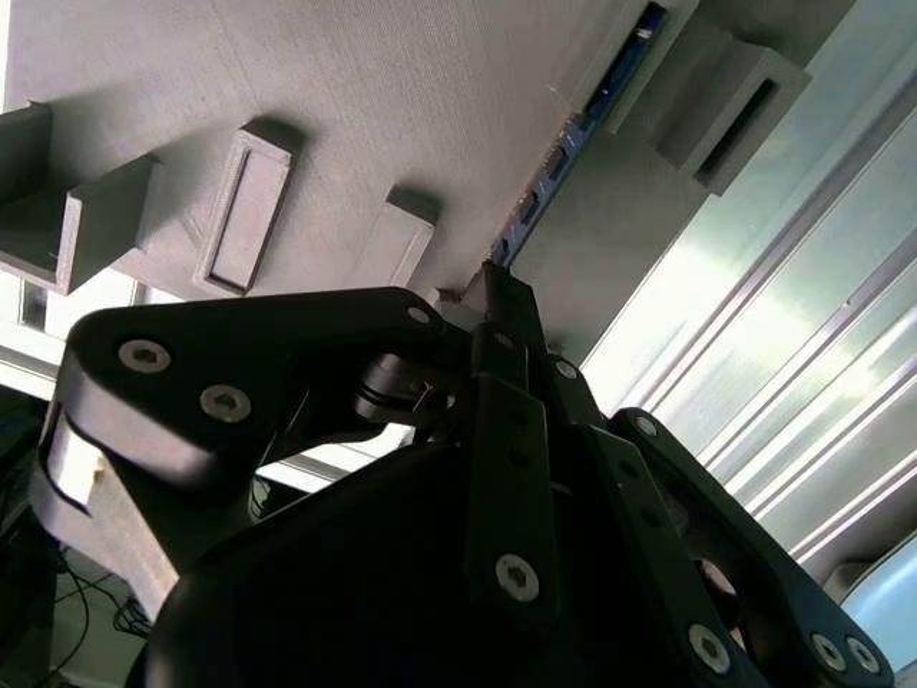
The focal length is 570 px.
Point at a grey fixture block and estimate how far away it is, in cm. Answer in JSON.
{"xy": [265, 146], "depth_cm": 16.6}
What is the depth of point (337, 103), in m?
0.17
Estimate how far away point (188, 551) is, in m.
0.07
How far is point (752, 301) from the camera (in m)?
0.20
